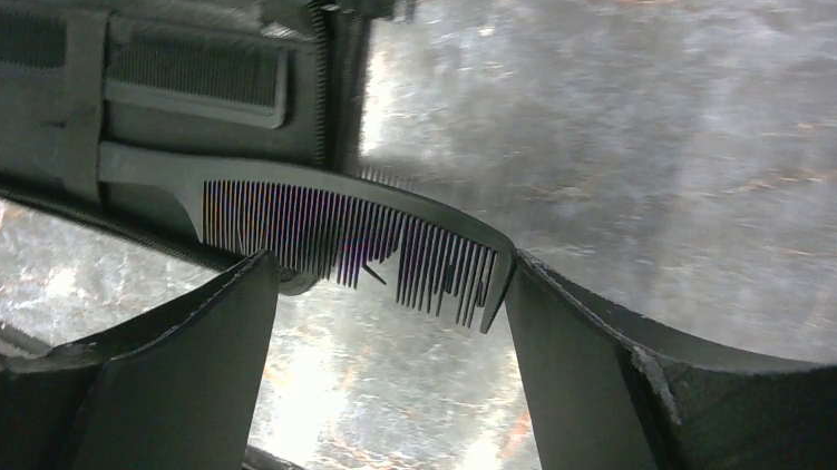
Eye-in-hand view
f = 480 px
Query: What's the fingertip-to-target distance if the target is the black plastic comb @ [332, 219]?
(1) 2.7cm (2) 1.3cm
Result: (1)
